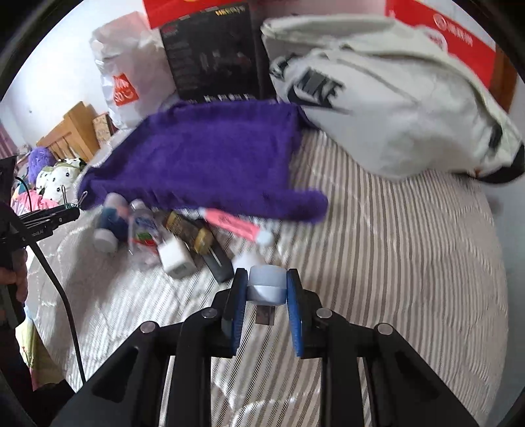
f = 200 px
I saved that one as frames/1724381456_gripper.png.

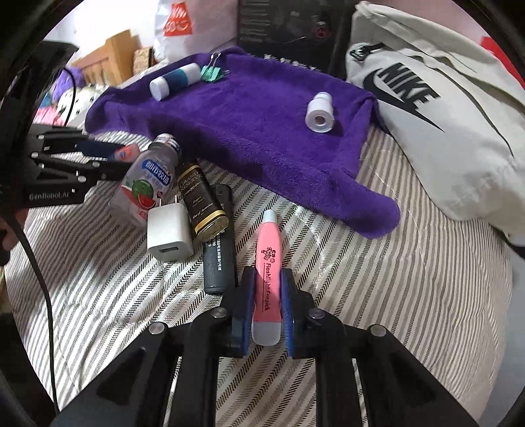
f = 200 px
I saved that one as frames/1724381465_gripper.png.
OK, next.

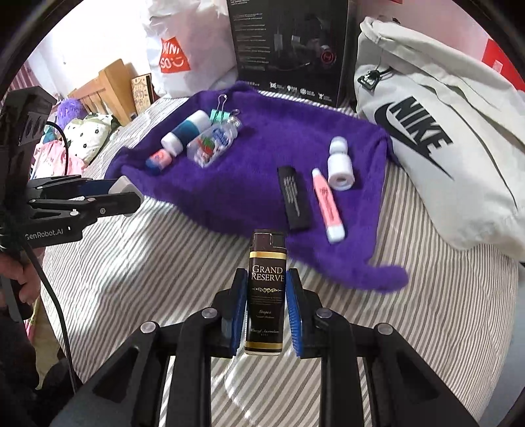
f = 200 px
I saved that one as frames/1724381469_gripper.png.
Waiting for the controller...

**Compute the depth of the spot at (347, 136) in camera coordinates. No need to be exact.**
Around 247 mm.

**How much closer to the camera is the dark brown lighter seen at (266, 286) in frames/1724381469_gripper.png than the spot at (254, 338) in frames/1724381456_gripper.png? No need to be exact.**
33 mm.

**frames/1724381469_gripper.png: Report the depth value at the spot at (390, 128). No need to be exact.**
Around 210 mm.

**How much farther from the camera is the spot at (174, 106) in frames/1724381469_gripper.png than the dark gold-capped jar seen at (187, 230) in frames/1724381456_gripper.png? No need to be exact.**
171 mm.

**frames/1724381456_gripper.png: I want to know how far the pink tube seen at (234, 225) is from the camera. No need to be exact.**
Around 199 mm.

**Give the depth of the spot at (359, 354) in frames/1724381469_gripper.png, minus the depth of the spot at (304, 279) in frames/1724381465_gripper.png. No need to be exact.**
-65 mm.

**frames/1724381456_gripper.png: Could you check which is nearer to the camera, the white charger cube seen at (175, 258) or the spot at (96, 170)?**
The white charger cube seen at (175, 258).

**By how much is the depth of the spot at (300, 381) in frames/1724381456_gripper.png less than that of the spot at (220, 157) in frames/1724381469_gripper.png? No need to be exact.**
132 mm.

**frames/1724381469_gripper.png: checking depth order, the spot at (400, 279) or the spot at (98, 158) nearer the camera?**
The spot at (400, 279).

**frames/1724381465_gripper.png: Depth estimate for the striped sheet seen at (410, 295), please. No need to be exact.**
Around 123 mm.

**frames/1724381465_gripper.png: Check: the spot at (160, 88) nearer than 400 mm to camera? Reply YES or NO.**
YES.

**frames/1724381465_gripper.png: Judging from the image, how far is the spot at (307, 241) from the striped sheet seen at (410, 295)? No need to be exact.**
Around 98 mm.

